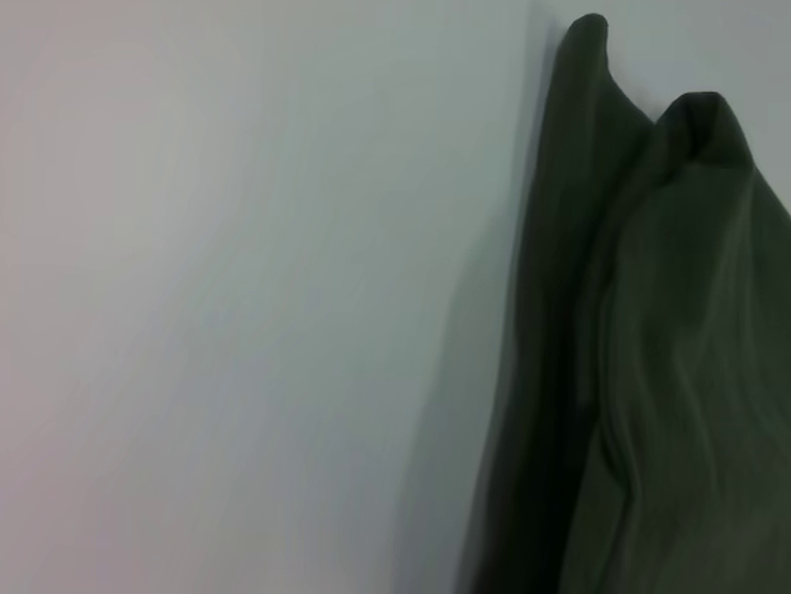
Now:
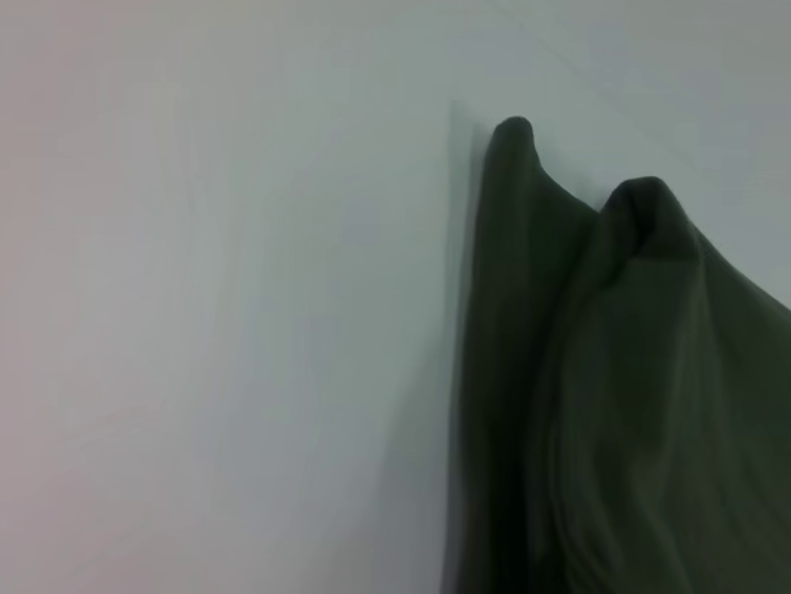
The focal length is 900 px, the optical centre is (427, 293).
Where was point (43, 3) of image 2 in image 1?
out of view
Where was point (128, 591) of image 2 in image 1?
[231, 369]
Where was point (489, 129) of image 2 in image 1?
[565, 24]
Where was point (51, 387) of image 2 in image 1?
[176, 181]
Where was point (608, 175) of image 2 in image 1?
[664, 92]
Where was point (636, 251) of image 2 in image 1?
[691, 158]
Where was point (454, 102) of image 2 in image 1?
out of view
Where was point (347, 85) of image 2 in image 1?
out of view
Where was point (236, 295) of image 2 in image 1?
[333, 135]
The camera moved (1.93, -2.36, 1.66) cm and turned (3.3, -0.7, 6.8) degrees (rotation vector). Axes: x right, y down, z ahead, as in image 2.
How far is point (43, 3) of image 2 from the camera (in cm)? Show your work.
In image 1: out of view, so can't triangulate
Estimated depth ~ 20.4 cm
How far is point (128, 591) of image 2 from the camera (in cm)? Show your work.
In image 1: (231, 369)
Lens distortion: small
Without the rotation = (231, 369) rotated by (-3.3, 0.7, -6.8) degrees = (255, 443)
Shift in y = 443 - 591 = -148 px
Pixels from centre = 443 - 293 = 150 px
Depth = (focal length * move down - pixels from centre * move ahead) / shift = (900 * (-2.36) - 150 * 1.66) / (-148) = (-2124 - 249) / (-148) = -2373 / (-148) = 16.0 cm
